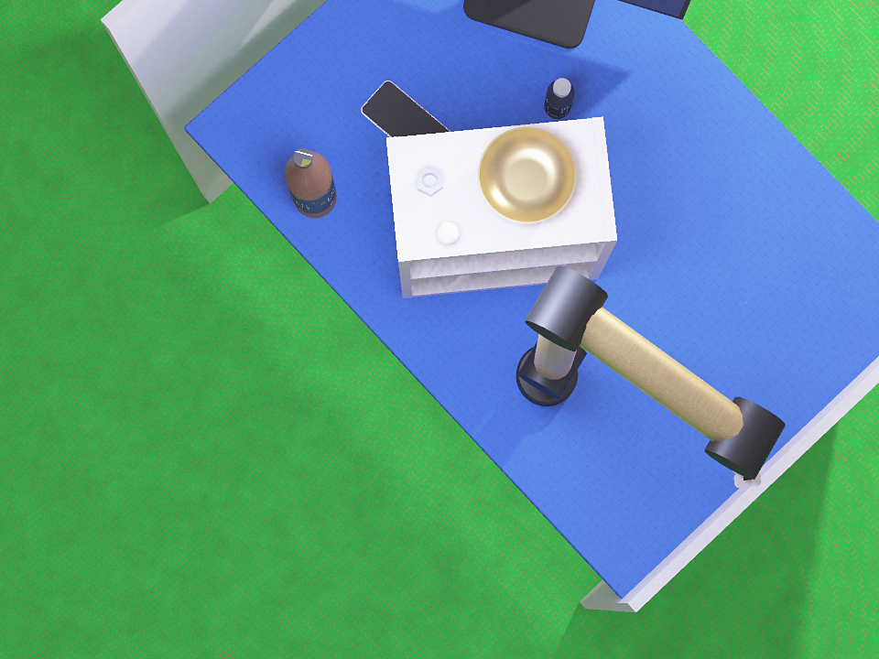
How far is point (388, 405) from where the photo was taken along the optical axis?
416.7 centimetres

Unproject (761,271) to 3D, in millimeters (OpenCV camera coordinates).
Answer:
(557, -101, 3299)

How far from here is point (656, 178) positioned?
3.322 m

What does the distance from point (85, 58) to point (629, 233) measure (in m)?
1.547

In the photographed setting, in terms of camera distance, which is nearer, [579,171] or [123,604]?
[579,171]

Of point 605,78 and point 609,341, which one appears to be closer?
point 609,341

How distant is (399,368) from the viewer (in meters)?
4.178

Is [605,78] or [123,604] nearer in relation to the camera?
[605,78]

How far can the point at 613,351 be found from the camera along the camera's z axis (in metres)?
2.555

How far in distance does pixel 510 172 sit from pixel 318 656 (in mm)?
1529

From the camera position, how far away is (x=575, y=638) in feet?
13.442

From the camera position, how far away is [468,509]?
4.135 meters

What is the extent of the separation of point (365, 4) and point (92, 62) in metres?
1.115

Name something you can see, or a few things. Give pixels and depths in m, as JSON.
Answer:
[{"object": "bowl", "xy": [526, 175], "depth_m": 2.947}]

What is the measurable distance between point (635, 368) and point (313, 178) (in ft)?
2.508

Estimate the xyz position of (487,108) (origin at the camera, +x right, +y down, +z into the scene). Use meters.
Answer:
(0.084, -0.387, 3.339)

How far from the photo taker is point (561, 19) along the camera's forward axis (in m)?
3.351

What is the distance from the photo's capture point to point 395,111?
131.10 inches
